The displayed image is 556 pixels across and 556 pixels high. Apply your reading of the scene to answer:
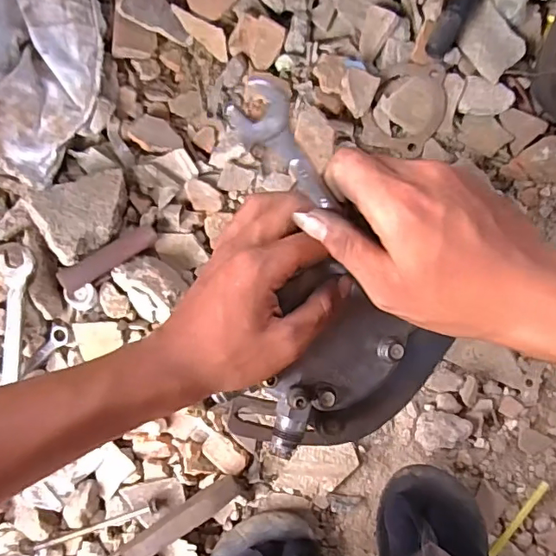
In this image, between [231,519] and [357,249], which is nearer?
[357,249]

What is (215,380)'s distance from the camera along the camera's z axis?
0.292 meters

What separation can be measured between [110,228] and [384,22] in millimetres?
336

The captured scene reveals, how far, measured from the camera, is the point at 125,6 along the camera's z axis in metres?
0.570

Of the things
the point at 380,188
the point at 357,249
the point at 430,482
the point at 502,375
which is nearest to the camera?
the point at 380,188

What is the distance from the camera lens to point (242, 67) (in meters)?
0.590

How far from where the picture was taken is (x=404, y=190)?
0.813 ft

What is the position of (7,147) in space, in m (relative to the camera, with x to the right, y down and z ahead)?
(-0.259, -0.120, 0.547)

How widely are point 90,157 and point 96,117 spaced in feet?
0.132

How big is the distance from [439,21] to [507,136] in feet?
0.415

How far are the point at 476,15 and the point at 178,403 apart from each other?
489 millimetres

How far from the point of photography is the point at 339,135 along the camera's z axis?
0.557 meters

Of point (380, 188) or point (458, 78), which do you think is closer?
point (380, 188)

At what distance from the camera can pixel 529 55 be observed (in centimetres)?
56.2

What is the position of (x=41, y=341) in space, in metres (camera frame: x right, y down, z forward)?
(-0.235, 0.067, 0.533)

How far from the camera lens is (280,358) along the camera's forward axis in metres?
0.296

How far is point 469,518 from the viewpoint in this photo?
0.473 m

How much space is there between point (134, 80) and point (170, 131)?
0.209 ft

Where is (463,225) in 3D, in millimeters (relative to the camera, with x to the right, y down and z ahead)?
(85, -22, 244)

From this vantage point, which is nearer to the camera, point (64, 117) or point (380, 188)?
point (380, 188)

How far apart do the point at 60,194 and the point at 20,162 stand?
0.193ft

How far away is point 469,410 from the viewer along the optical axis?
0.510 meters

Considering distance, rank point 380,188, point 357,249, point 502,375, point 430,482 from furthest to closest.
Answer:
point 502,375, point 430,482, point 357,249, point 380,188
